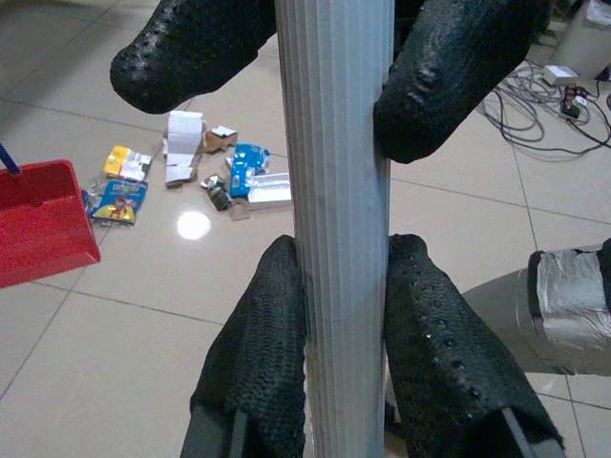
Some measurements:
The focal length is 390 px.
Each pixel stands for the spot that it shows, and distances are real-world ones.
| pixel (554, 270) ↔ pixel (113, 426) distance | 80 centimetres. |
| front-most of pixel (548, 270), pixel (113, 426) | Pixel (548, 270). |
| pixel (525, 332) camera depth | 30 centimetres. |
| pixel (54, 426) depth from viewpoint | 73 centimetres. |
